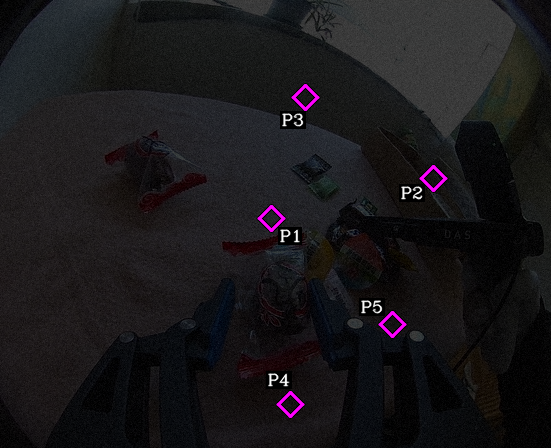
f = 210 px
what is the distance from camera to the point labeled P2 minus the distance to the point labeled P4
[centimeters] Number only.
26.3
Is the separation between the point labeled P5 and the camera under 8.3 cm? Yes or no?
No
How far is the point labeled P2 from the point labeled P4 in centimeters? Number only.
48.4
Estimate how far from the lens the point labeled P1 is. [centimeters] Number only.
17.7
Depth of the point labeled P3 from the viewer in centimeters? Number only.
64.5
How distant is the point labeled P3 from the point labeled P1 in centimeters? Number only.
66.7
